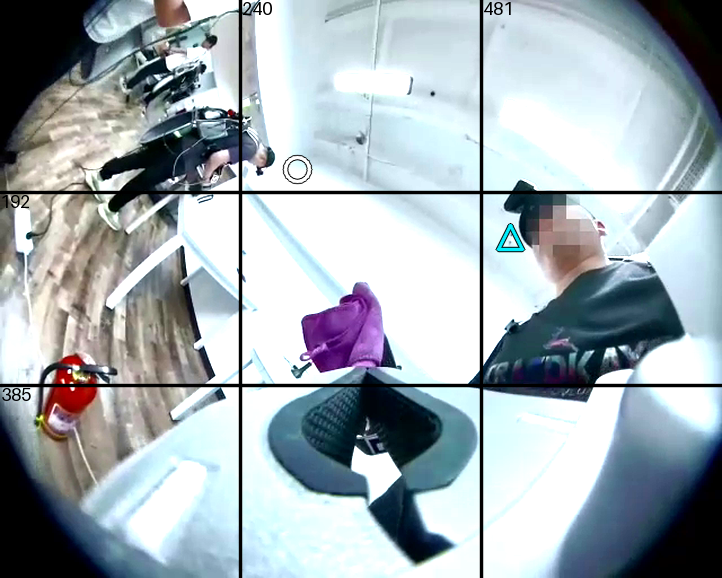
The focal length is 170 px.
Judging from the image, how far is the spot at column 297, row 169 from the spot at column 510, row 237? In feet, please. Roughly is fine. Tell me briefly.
Around 11 feet, point to point.
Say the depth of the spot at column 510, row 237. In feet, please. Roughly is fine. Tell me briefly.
Estimated at 5 feet.
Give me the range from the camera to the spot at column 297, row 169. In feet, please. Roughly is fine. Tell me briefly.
About 9 feet.
